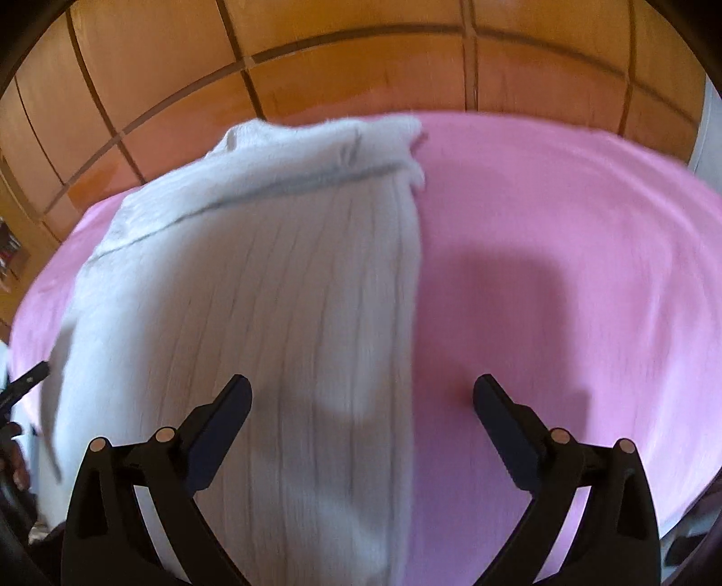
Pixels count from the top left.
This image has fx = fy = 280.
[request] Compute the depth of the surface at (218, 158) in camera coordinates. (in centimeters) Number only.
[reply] 30.6
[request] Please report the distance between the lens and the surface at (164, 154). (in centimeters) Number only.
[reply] 44.4
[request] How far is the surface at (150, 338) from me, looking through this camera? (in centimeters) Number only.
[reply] 15.5
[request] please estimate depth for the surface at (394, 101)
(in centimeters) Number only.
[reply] 37.9
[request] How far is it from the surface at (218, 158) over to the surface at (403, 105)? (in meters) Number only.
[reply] 0.311
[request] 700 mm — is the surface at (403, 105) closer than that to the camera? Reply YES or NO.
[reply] YES.
